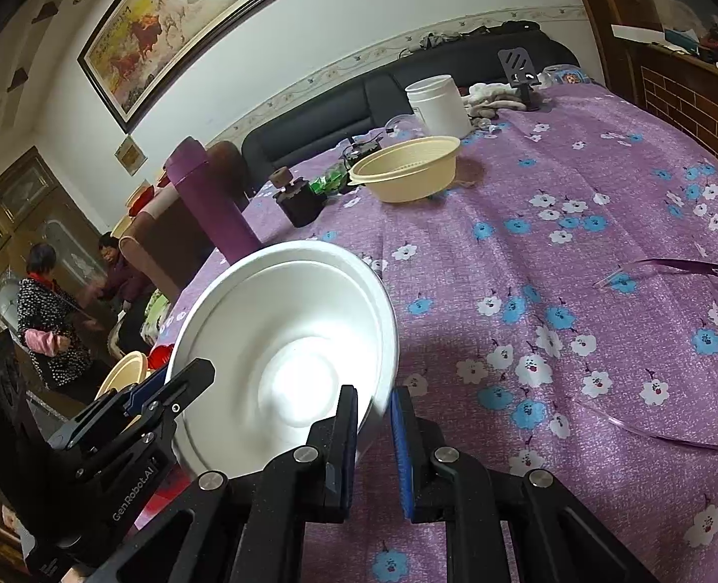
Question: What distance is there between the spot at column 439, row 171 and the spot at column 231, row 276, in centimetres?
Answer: ~25.2 cm

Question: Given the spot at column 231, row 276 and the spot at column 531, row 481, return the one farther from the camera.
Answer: the spot at column 231, row 276

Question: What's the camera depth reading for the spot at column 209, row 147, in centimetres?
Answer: ~180.8 cm

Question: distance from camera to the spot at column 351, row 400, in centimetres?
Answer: ~10.8 cm

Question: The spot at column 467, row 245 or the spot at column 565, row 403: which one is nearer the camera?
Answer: the spot at column 565, row 403

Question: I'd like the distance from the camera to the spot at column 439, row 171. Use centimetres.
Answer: ~32.5 cm

